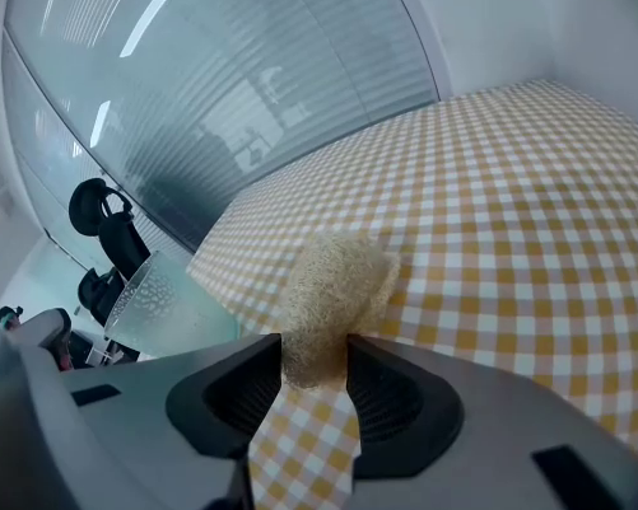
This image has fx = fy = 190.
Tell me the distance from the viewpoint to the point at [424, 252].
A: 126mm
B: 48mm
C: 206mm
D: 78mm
A
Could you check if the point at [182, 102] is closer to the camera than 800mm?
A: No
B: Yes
B
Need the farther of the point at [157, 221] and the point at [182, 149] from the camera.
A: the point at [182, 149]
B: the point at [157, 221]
B
